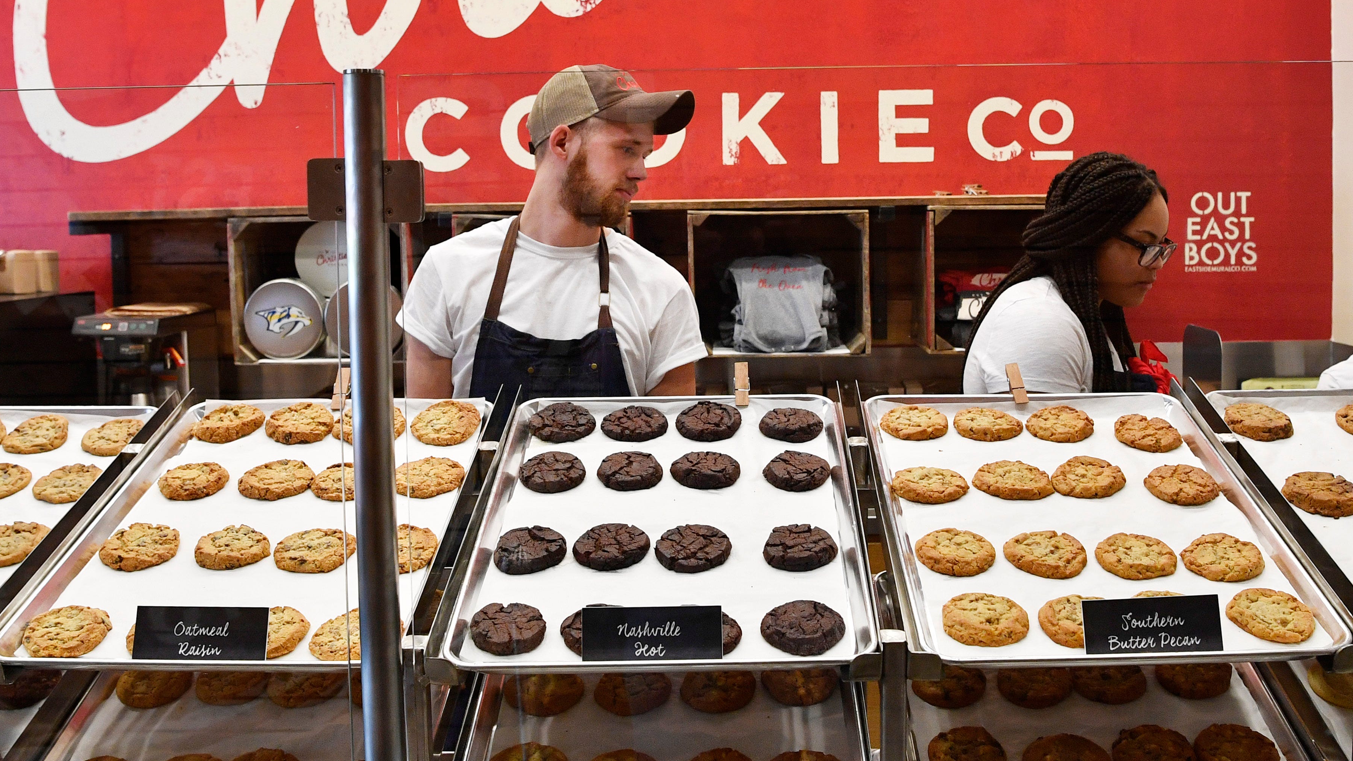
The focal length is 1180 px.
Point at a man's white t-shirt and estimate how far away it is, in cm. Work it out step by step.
Position in the image: (551, 300)
Endpoints: (410, 289), (696, 315)
Span in the image = sqrt((696 - 410)^2 + (315 - 289)^2) = 287 px
True span ≈ 42.4 cm
Distance = focal length * true span / span in the image = 1180 * 42.4 / 287 = 174.3 cm
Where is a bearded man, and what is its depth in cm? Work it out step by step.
Position in the image: (561, 267)
Endpoints: (494, 419), (639, 85)
Span in the image = sqrt((639 - 494)^2 + (419 - 85)^2) = 364 px
True span ≈ 53.3 cm
Distance = focal length * true span / span in the image = 1180 * 53.3 / 364 = 172.8 cm
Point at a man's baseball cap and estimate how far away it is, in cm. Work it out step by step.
Position in the image: (605, 102)
Endpoints: (531, 103), (696, 102)
Span in the image = sqrt((696 - 531)^2 + (103 - 102)^2) = 165 px
True span ≈ 23.7 cm
Distance = focal length * true span / span in the image = 1180 * 23.7 / 165 = 169.5 cm
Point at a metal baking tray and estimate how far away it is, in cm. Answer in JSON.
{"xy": [208, 517], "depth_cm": 167.3}
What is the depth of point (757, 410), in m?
1.89
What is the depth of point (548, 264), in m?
1.73
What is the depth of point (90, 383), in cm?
169.1
